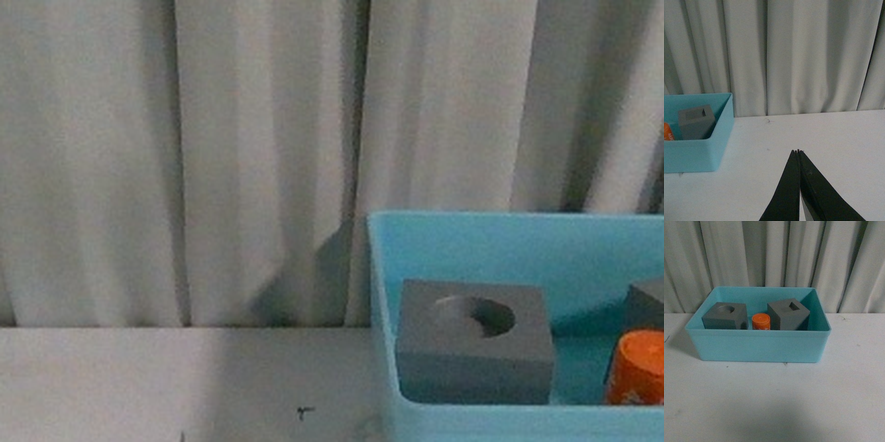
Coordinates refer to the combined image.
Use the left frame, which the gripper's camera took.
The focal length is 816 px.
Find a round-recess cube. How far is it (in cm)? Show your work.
Position in the image: (473, 347)
Opposite edges: (395, 341), (550, 341)
Apparent span = 550 − 395 = 155 px
Real span ≈ 8.7 cm
Depth = focal length × real span ÷ apparent span = 816 × 8.7 ÷ 155 = 45.8 cm
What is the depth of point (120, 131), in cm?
53.3
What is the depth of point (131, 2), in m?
0.489
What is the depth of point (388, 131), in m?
0.531
